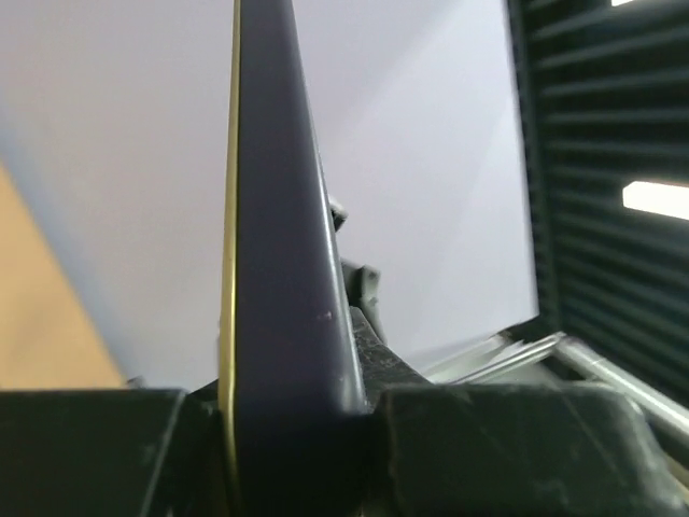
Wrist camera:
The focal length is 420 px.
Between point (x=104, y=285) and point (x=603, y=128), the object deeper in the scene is point (x=603, y=128).
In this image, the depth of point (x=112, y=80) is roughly 27.0 inches.
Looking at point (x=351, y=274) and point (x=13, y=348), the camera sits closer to point (x=351, y=274).
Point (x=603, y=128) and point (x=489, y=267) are 79.1 inches apart.
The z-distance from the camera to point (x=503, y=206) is 37.8 inches.
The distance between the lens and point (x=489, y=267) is 39.4 inches.
